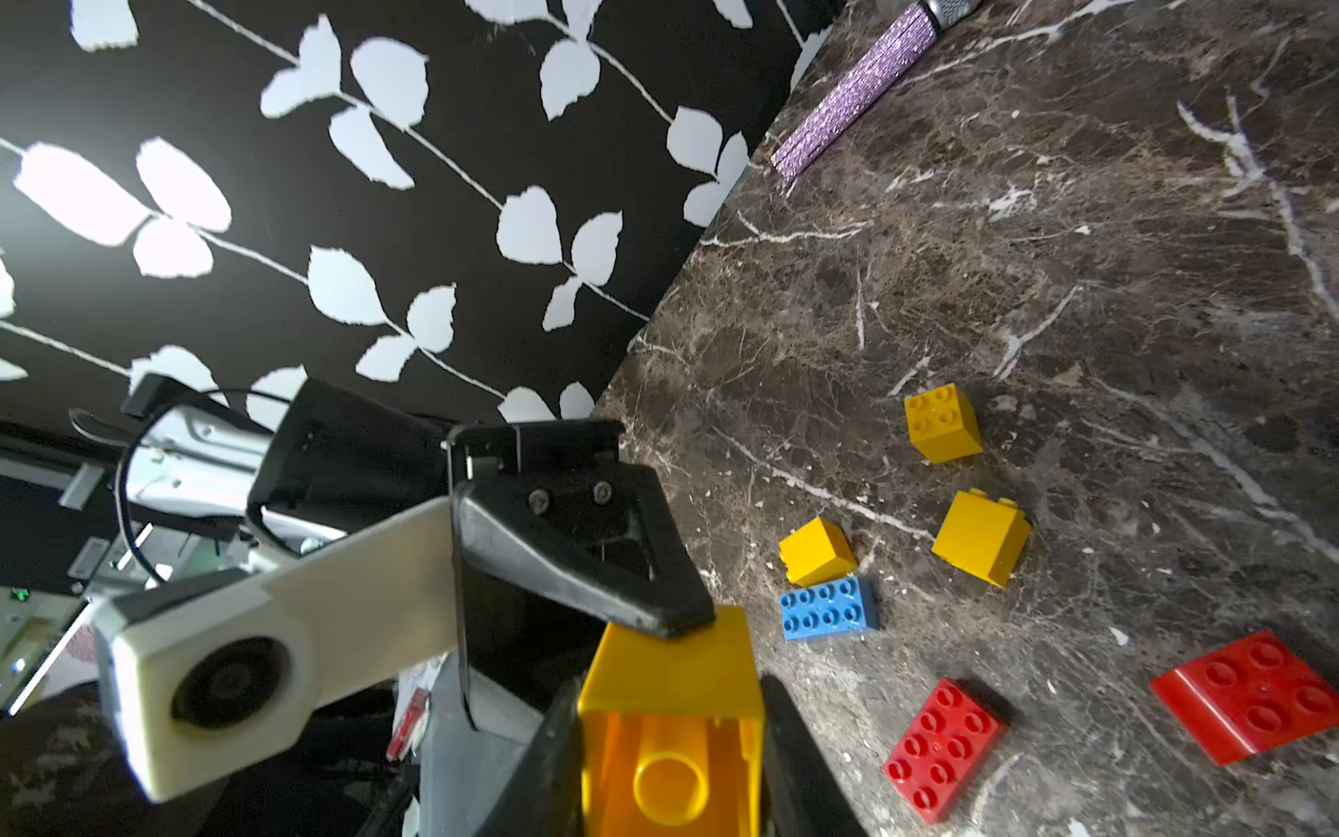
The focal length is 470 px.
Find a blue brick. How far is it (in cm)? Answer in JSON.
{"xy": [825, 608], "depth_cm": 33.1}
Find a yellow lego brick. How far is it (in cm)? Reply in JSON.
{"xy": [941, 420], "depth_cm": 29.9}
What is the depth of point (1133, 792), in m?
0.214
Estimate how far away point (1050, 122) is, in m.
0.359
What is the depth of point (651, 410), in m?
0.624
